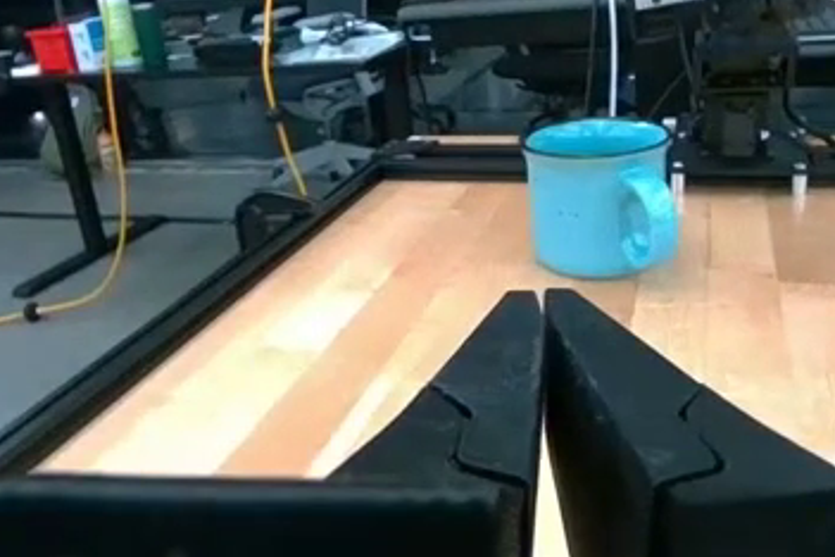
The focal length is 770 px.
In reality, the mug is 3.8 inches wide.
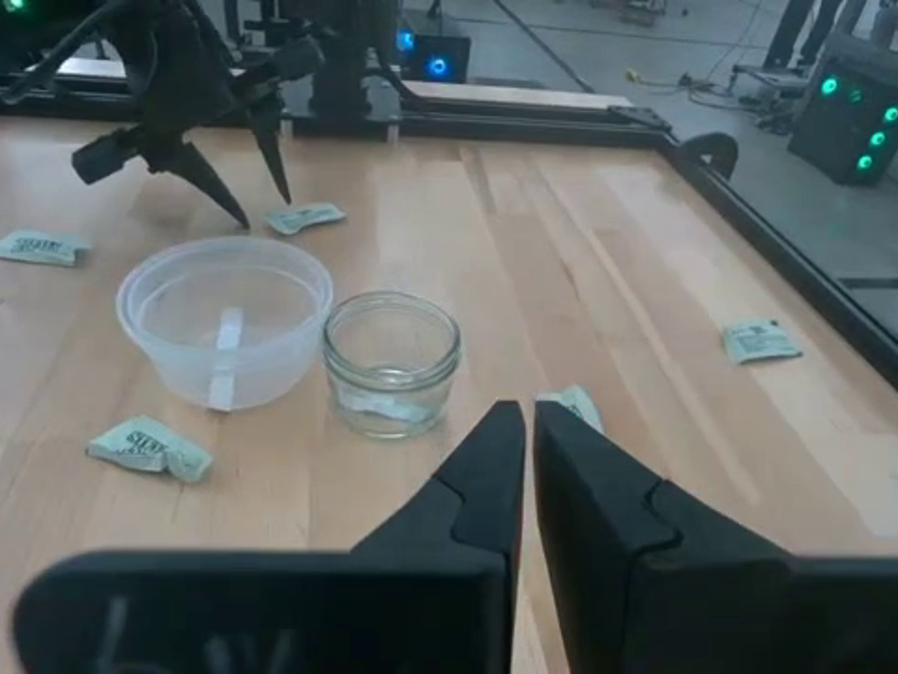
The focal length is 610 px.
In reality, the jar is 2.5 inches wide.
